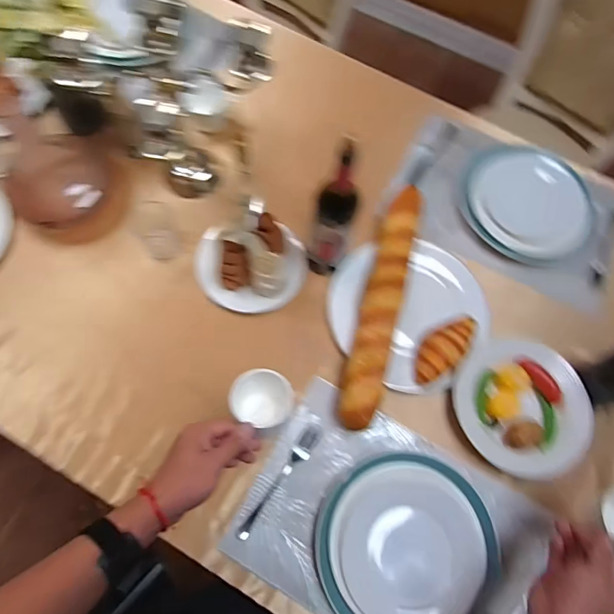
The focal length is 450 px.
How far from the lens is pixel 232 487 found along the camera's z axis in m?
0.717

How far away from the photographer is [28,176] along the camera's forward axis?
0.836 meters

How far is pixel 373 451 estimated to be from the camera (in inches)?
29.34

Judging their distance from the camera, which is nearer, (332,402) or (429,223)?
(332,402)

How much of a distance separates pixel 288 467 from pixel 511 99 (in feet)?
4.504

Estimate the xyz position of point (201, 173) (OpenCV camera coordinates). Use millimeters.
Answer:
(-208, -263, 891)

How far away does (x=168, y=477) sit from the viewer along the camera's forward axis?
1.560 ft

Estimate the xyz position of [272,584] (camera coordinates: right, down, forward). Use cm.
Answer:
(-5.1, 41.4, 67.5)

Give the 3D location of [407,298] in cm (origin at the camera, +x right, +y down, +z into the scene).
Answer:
(18.8, -1.6, 84.8)

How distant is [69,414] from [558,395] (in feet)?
2.713

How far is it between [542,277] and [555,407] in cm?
28.2

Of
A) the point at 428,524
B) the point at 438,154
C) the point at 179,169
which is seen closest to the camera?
the point at 428,524

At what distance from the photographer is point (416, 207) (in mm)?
841

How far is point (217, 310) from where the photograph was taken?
79.7 centimetres

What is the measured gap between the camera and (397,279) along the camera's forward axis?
79.2 centimetres

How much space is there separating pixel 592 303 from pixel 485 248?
231 millimetres

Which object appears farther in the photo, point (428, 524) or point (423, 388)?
point (423, 388)

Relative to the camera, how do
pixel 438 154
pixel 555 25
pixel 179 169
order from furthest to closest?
pixel 555 25 > pixel 438 154 > pixel 179 169

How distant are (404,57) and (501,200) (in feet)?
2.558

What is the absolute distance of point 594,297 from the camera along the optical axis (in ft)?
2.910

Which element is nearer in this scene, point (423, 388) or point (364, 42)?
point (423, 388)

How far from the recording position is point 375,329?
757 mm

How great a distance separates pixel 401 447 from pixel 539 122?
4.090 feet
